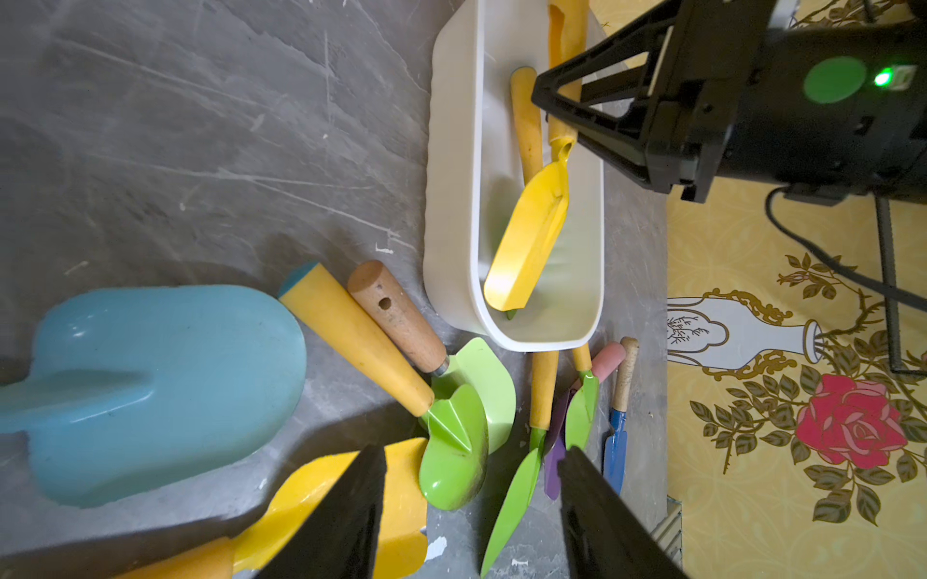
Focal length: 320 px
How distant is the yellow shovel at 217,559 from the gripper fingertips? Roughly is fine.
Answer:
It measures 0.12 m.
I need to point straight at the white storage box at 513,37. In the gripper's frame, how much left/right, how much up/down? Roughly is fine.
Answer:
In the gripper's frame, pointing the fingers straight at the white storage box at 513,37 calls for a shift of 0.04 m right and 0.14 m up.
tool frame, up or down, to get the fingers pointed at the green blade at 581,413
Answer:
For pointing at the green blade at 581,413, the required vertical shift in the gripper's frame is down.
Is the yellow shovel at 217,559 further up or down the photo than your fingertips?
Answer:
The yellow shovel at 217,559 is further down in the photo.
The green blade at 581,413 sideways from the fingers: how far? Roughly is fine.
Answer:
Roughly 0.12 m right for the green blade at 581,413.
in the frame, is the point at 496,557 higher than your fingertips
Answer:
No.
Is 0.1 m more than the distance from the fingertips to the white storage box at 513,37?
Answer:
No.
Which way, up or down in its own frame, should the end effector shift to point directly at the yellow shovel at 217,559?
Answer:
In the tool frame, the vertical direction toward the yellow shovel at 217,559 is down.
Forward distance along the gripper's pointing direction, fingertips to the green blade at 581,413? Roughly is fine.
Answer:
0.18 m forward.
